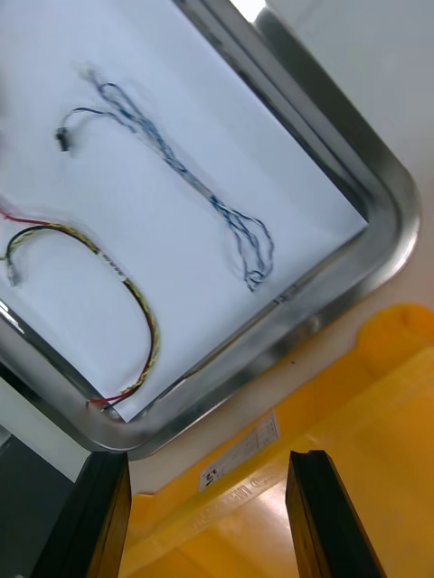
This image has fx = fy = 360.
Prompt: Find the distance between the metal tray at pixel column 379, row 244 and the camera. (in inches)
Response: 7.3 inches

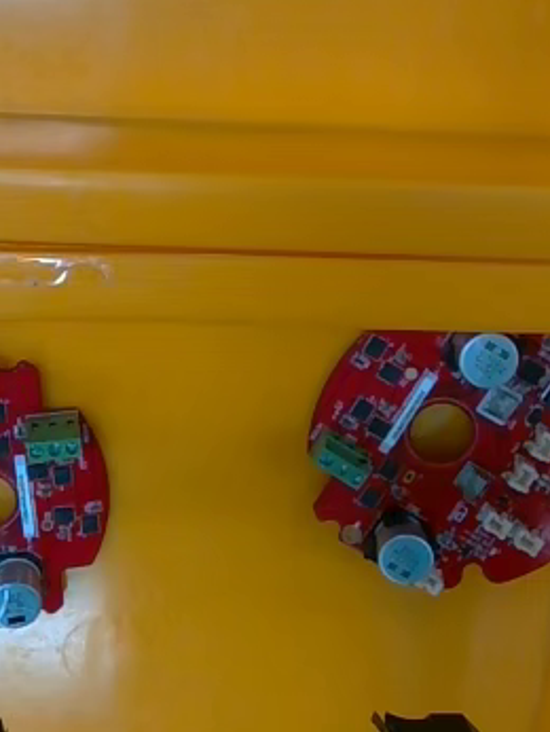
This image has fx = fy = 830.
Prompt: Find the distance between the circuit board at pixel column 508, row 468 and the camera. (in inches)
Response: 10.1 inches

